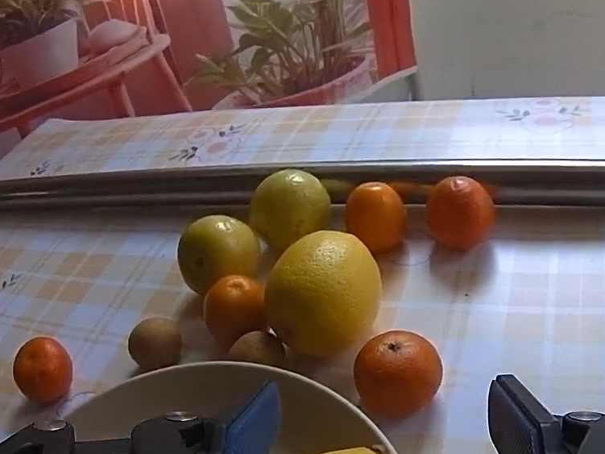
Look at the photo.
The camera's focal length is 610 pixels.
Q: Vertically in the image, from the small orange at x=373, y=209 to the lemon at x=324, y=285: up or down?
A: down
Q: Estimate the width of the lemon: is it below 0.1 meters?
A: yep
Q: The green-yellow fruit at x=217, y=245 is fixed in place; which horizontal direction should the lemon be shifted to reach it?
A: left
